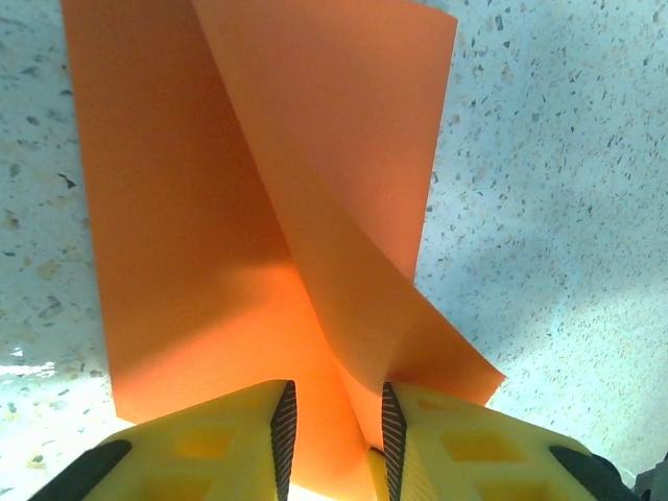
The depth at the surface at (637, 152) is 20.3 cm.
The estimated depth of the surface at (639, 295) from the camera is 26.9 cm.
From the surface at (639, 295) to the surface at (140, 207) it is 30.8 cm.
